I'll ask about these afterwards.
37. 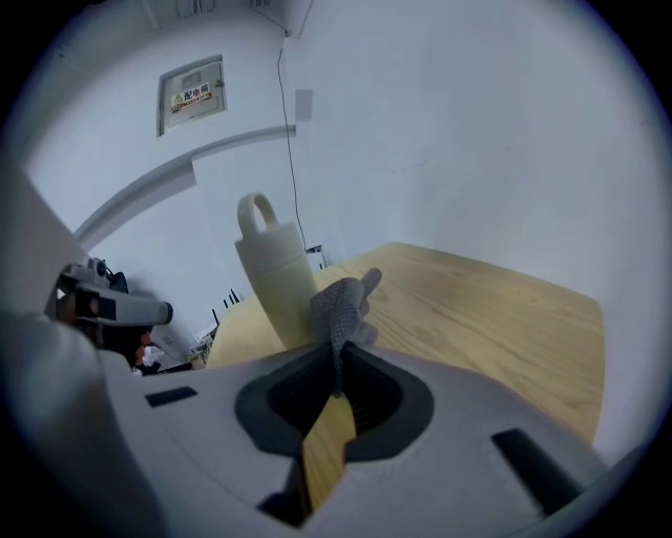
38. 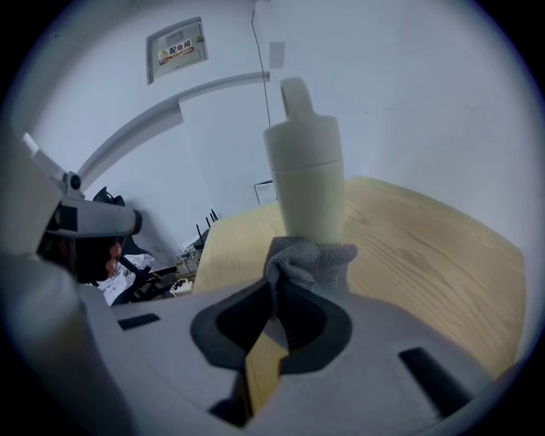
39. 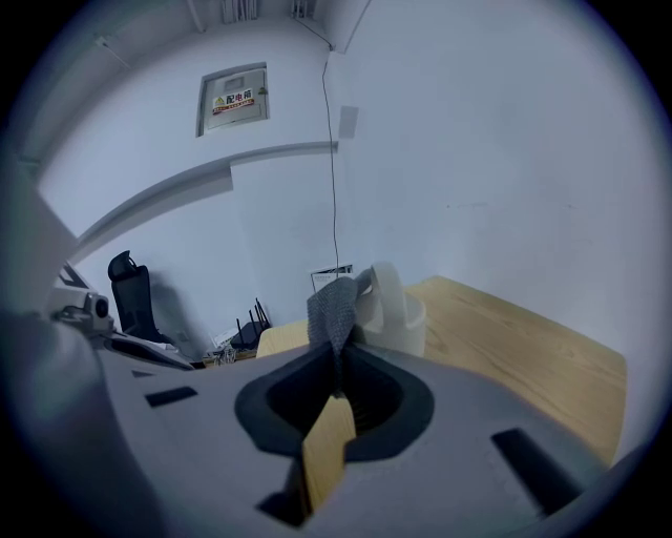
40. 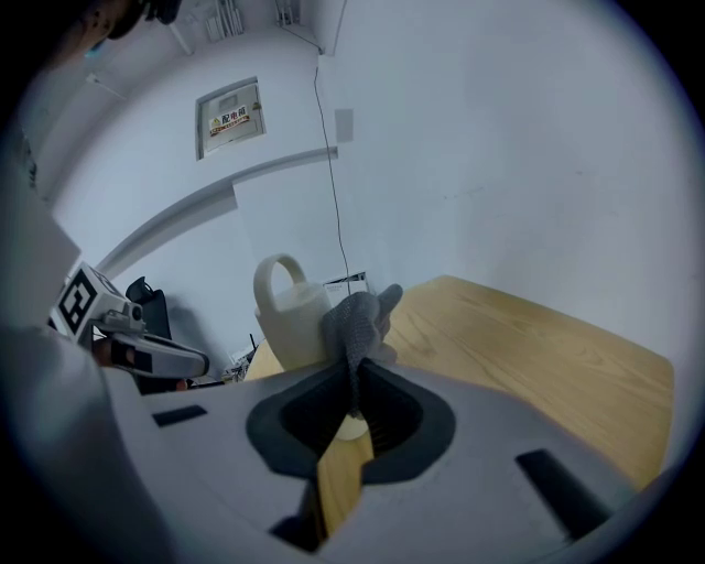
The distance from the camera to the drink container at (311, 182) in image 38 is 0.08 m.
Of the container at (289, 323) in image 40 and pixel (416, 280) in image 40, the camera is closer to the container at (289, 323) in image 40.
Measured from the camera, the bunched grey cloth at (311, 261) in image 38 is 0.10 m away.
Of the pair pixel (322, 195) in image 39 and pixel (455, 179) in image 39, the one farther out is pixel (322, 195) in image 39.
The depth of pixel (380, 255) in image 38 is 0.16 m.
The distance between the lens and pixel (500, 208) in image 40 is 0.26 m.
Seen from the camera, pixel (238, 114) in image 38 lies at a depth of 0.74 m.
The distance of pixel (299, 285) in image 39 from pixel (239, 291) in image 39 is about 0.44 m.
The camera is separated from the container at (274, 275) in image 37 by 0.12 m.
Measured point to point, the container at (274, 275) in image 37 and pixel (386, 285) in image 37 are 0.26 m apart.
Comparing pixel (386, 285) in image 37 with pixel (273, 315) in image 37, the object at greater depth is pixel (386, 285) in image 37.
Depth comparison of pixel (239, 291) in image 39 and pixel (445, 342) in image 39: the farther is pixel (239, 291) in image 39.
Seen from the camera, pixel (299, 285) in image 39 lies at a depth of 1.03 m.
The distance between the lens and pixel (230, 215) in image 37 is 0.83 m.
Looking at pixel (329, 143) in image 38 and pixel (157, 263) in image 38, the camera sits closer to pixel (329, 143) in image 38.
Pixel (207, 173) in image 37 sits 0.69 m from the camera.
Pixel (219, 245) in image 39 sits 0.91 m from the camera.
